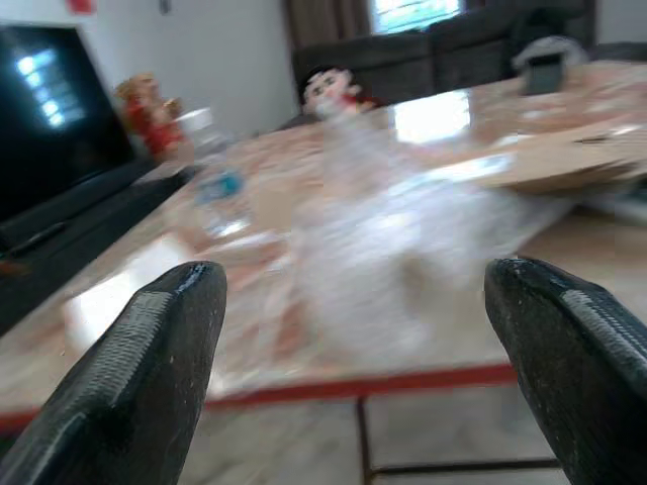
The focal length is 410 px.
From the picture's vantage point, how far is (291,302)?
11.80 inches

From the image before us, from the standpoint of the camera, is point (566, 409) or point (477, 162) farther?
point (477, 162)

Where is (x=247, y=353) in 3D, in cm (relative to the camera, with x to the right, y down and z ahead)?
(-5.1, 7.2, 26.4)

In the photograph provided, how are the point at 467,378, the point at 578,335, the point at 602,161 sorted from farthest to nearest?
1. the point at 602,161
2. the point at 467,378
3. the point at 578,335

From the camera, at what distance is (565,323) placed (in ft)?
0.225

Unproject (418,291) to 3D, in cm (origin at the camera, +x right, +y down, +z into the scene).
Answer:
(5.8, 3.2, 26.3)

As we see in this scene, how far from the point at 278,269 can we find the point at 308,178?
0.289 meters

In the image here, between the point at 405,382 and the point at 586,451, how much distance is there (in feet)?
0.560

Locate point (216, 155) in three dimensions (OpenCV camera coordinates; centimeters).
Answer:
(-11.3, -8.9, 42.4)

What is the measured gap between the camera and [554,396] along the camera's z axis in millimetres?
75

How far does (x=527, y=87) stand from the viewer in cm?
78.1

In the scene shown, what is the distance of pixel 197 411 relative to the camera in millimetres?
81

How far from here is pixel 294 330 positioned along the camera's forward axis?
27.3cm

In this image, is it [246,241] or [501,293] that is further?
[246,241]

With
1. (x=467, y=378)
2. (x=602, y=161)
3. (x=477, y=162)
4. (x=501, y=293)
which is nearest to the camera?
(x=501, y=293)

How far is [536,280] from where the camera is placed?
8.0cm

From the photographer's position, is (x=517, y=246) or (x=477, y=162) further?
(x=477, y=162)

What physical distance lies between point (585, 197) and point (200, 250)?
0.344 m

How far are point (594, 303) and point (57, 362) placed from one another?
0.357 meters

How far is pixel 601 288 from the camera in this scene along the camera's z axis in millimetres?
73

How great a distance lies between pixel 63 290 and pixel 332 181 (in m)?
0.343

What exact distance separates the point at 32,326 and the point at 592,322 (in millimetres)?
434

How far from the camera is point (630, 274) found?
9.55 inches
